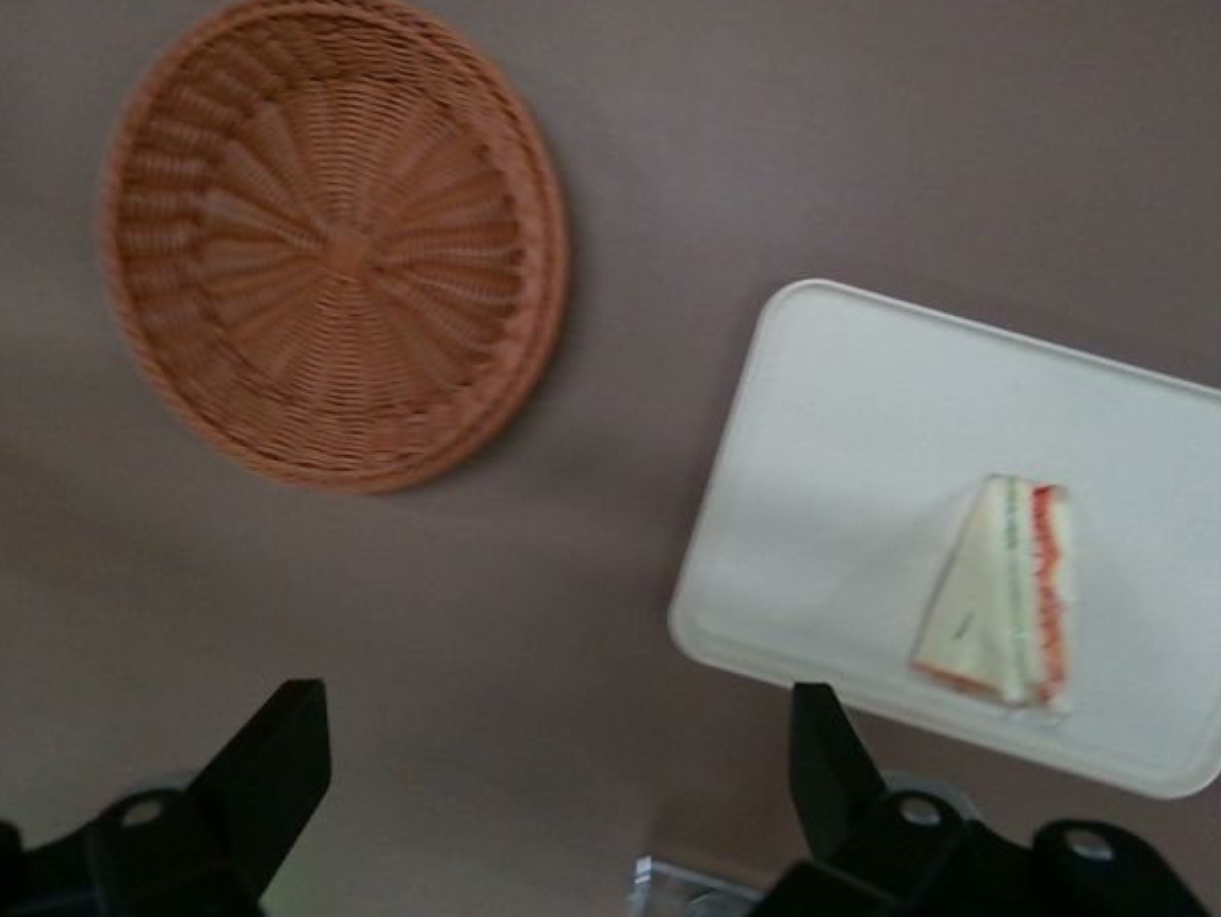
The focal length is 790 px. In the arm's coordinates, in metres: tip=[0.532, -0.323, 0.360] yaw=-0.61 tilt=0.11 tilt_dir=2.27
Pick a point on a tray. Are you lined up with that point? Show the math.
Tray: at (860, 453)
Where the gripper would land: (662, 444)
Offset right in the image ≈ 0.129 m
Offset up in the image ≈ -0.005 m
Image right, in the arm's axes = (cos(yaw), sin(yaw)) = (cos(-0.61), sin(-0.61)) = (0.820, -0.573)
Image up, in the arm's axes = (-sin(yaw), cos(yaw)) = (0.573, 0.820)
Move = offset right × image right + offset up × image up = 0.129 × (0.820, -0.573) + (-0.005) × (0.573, 0.820) = (0.103, -0.078) m
Target = tip + move = (0.532, -0.323) + (0.103, -0.078) = (0.635, -0.401) m
Length of the move = √(0.103² + (-0.078)²) = 0.129 m
Lined up (within 0.02 m)? 0.129 ≥ 0.02, so no
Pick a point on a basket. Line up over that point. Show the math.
Basket: at (335, 240)
Where the gripper would land: (662, 444)
Offset right in the image ≈ -0.212 m
Offset up in the image ≈ 0.135 m
Image right, in the arm's axes = (cos(yaw), sin(yaw)) = (cos(-0.61), sin(-0.61)) = (0.820, -0.573)
Image up, in the arm's axes = (-sin(yaw), cos(yaw)) = (0.573, 0.820)
Move = offset right × image right + offset up × image up = -0.212 × (0.820, -0.573) + 0.135 × (0.573, 0.820) = (-0.096, 0.232) m
Target = tip + move = (0.532, -0.323) + (-0.096, 0.232) = (0.436, -0.091) m
Length of the move = √((-0.096)² + 0.232²) = 0.251 m
Lined up to begin with (within 0.02 m)? 0.251 ≥ 0.02, so no
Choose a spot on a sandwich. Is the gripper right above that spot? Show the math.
Sandwich: at (1004, 593)
Where the gripper would land: (662, 444)
Offset right in the image ≈ 0.224 m
Offset up in the image ≈ -0.097 m
Image right, in the arm's axes = (cos(yaw), sin(yaw)) = (cos(-0.61), sin(-0.61)) = (0.820, -0.573)
Image up, in the arm's axes = (-sin(yaw), cos(yaw)) = (0.573, 0.820)
Move = offset right × image right + offset up × image up = 0.224 × (0.820, -0.573) + (-0.097) × (0.573, 0.820) = (0.128, -0.208) m
Target = tip + move = (0.532, -0.323) + (0.128, -0.208) = (0.660, -0.531) m
Length of the move = √(0.128² + (-0.208)²) = 0.244 m
Lined up (within 0.02 m)? 0.244 ≥ 0.02, so no
